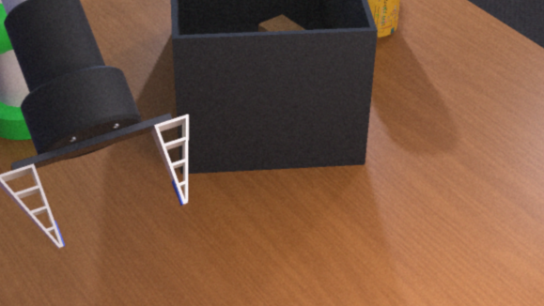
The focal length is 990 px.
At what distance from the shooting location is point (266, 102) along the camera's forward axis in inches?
39.70

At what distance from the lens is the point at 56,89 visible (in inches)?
28.75

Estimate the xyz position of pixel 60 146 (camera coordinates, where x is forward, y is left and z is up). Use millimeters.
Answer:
(748, 160, 5)

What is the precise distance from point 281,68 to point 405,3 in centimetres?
41.6

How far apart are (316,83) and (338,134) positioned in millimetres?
73

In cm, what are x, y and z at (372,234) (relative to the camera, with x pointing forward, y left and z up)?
(98.8, -10.1, -8.1)

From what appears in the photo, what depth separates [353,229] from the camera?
39.09 inches

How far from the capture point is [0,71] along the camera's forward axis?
1063 millimetres

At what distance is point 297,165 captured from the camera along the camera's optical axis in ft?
3.493

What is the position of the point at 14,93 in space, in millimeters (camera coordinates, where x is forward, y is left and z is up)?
(1078, 280, 65)

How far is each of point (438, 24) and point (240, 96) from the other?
407mm

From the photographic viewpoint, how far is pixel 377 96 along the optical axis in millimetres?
1173

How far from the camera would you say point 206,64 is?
3.190ft

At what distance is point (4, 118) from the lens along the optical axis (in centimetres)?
107.8

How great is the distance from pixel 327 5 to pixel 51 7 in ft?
1.837

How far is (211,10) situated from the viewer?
1273mm
